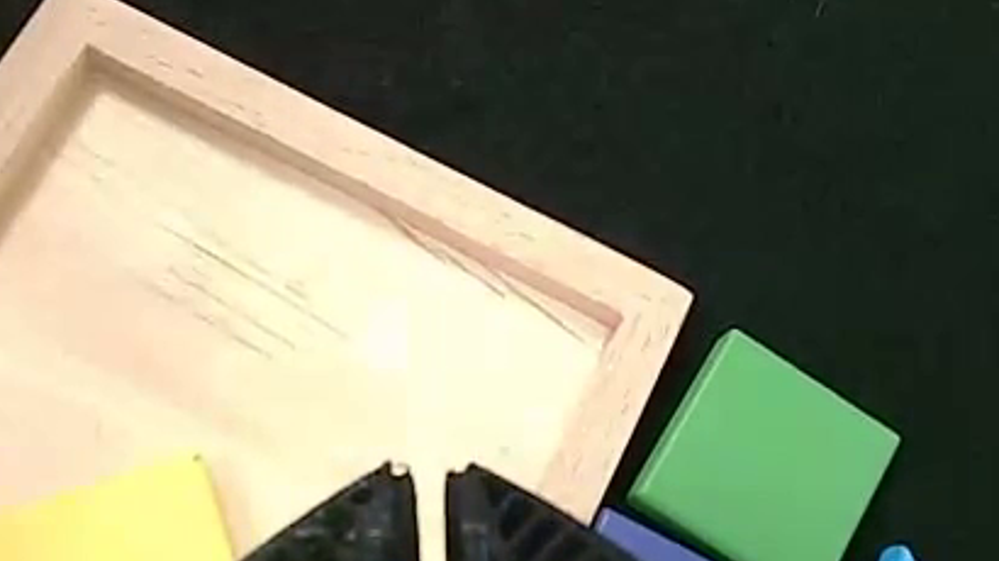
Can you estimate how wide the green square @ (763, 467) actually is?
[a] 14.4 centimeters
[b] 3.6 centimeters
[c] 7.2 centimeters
[b] 3.6 centimeters

